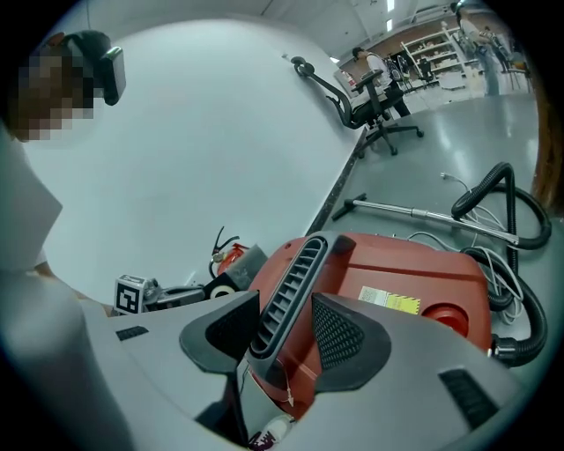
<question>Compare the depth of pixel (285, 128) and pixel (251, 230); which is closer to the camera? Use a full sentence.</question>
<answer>Of pixel (251, 230) and pixel (285, 128), the one nearer the lens is pixel (251, 230).</answer>
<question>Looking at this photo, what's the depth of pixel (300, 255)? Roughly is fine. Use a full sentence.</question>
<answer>Judging by eye, pixel (300, 255) is 5 in from the camera.</answer>
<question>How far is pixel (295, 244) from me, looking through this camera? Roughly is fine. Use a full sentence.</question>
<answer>The z-distance from the camera to pixel (295, 244) is 7 in.</answer>
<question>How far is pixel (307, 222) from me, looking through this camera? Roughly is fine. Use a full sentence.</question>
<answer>The distance between the lens and pixel (307, 222) is 31 in.</answer>
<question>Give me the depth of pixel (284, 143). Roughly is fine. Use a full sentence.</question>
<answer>Pixel (284, 143) has a depth from the camera of 28 in.</answer>
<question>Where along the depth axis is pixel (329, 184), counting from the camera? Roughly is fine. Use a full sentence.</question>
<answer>The camera sees pixel (329, 184) at a depth of 37 in.</answer>
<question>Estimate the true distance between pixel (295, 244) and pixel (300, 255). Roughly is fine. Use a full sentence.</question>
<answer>The distance of pixel (295, 244) from pixel (300, 255) is about 2 in.</answer>
